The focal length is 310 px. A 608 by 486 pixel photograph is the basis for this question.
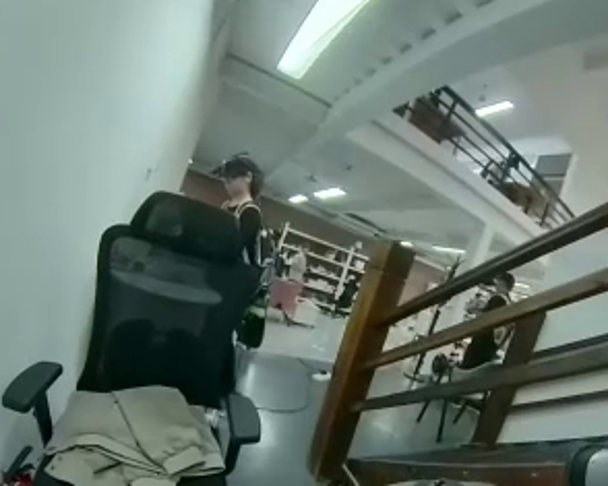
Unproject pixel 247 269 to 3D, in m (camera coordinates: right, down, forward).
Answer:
(-0.200, 0.091, 1.177)

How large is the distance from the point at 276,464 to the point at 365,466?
0.51 meters

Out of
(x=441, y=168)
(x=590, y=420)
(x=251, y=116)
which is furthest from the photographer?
(x=251, y=116)

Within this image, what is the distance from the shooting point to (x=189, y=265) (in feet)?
3.73

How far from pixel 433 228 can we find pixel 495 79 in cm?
257.9

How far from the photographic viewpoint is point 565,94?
12.168ft

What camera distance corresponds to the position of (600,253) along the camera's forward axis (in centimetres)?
160.7

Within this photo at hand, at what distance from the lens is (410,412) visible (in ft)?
8.70

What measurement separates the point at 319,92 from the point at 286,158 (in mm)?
2098

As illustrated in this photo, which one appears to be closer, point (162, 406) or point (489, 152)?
point (162, 406)

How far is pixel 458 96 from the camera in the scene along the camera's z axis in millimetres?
3810

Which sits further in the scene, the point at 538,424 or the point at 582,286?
the point at 538,424

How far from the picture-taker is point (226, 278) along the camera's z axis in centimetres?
115.9

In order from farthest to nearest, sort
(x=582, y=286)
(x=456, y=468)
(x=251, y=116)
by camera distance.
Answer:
(x=251, y=116), (x=456, y=468), (x=582, y=286)

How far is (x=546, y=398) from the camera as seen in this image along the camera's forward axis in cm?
155.2

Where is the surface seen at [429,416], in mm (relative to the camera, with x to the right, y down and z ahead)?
(1129, 1686, 2565)

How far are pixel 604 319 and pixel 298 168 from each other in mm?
4874

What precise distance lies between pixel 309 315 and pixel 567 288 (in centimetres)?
517.9

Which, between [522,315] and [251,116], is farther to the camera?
[251,116]

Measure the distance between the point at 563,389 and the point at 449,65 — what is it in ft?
7.46

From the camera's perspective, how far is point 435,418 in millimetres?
2518

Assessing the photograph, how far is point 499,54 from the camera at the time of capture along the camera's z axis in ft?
4.54

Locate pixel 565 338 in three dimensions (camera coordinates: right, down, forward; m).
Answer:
(1.823, 0.607, 1.621)
